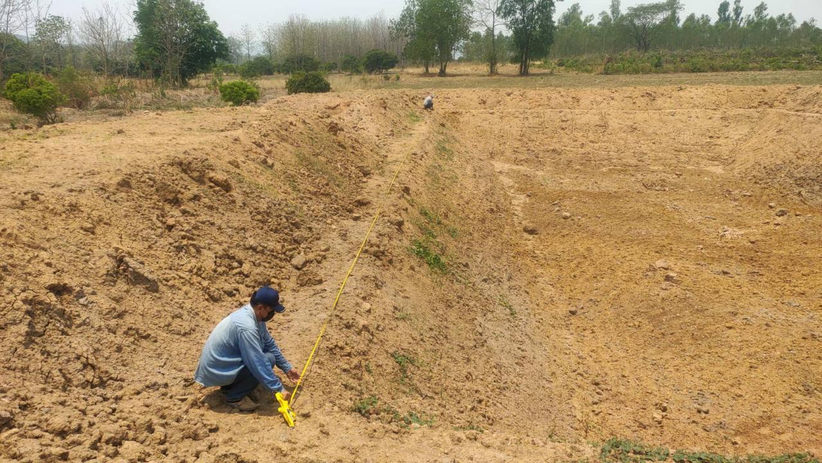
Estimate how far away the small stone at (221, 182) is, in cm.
720.3
